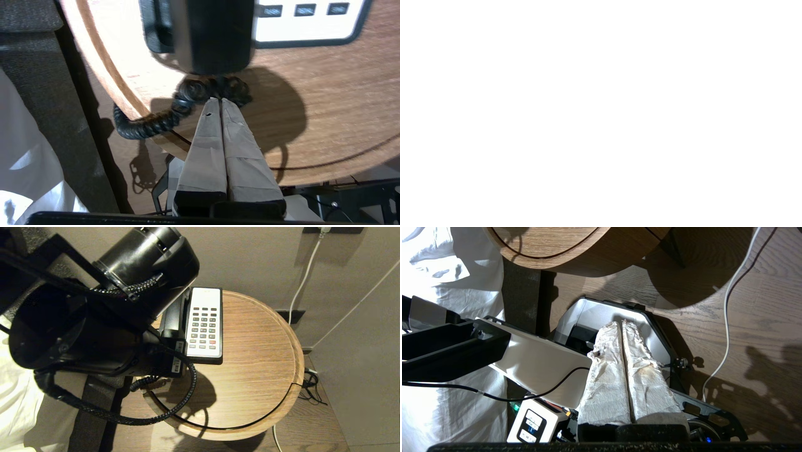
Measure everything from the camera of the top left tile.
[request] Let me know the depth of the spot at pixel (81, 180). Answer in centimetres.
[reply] 60.2 centimetres
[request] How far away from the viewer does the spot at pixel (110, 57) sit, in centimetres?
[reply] 16.6 centimetres
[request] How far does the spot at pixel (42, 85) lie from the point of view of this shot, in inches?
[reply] 19.8 inches
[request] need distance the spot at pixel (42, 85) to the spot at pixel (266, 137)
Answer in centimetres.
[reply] 56.8 centimetres
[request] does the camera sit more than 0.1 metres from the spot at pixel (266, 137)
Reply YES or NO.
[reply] YES
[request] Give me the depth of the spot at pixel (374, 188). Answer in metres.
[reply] 0.434 metres
